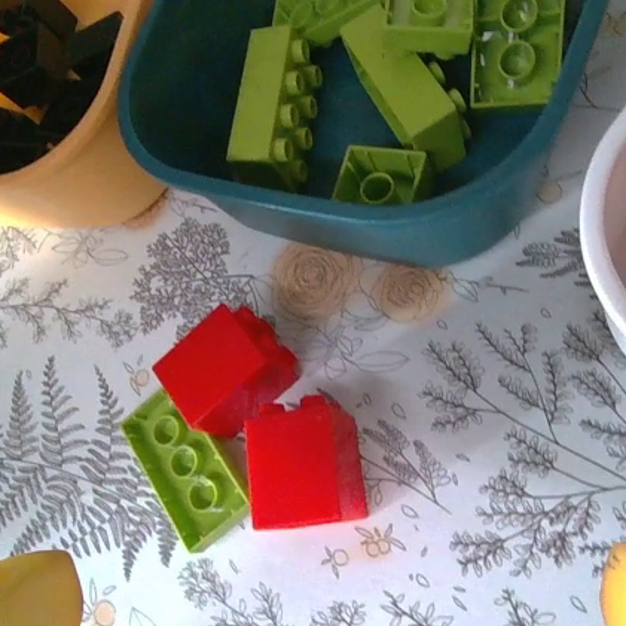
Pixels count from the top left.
narrower than 1 centimeter, the lime green lego at pixel [202, 494]?
No
Depth estimate for the lime green brick at pixel [378, 177], please. Use centimeters.
Approximately 22.0 centimeters
